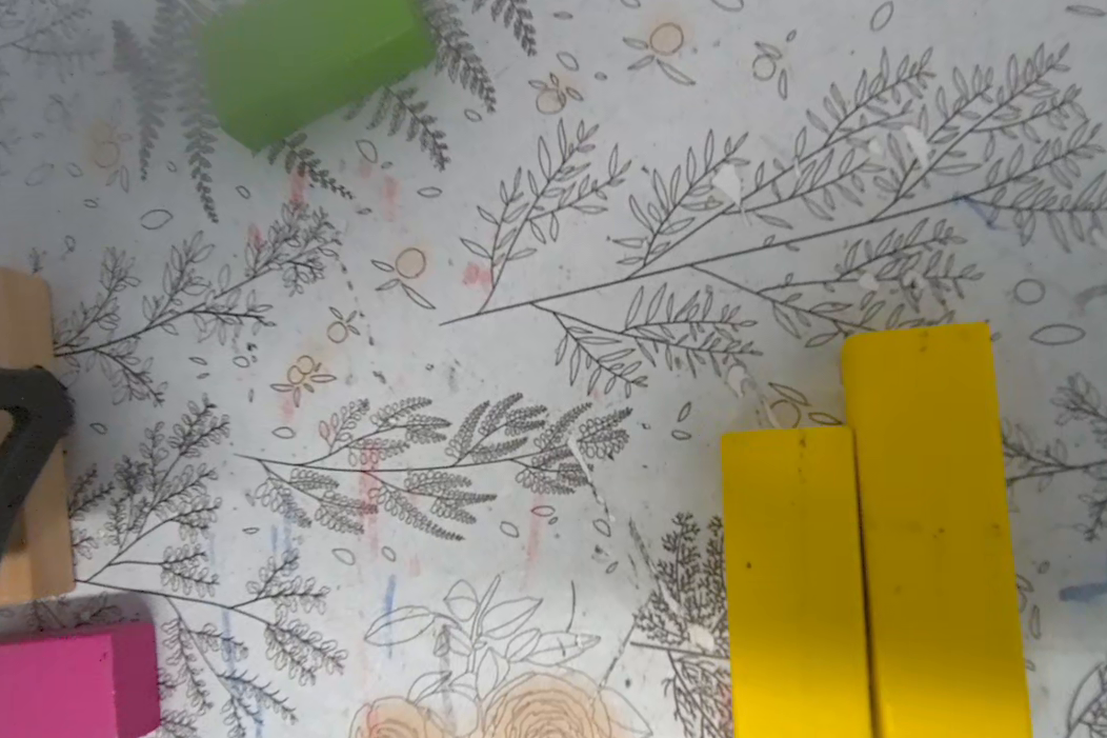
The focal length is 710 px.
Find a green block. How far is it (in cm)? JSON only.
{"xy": [330, 37], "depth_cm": 18.9}
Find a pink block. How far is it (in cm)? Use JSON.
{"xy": [63, 691], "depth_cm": 19.0}
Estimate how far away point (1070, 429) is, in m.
0.164
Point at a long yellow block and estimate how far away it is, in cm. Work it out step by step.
Location: (793, 502)
Opposite edges: (731, 651), (865, 644)
Size in the image = √((865 − 731)² + (651 − 644)²) = 134 px
Actual size ≈ 2.9 cm
Distance from the camera = focal length × actual size / size in the image = 710 × 2.9 / 134 = 15.4 cm
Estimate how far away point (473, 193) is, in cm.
19.6
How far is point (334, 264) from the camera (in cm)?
20.3
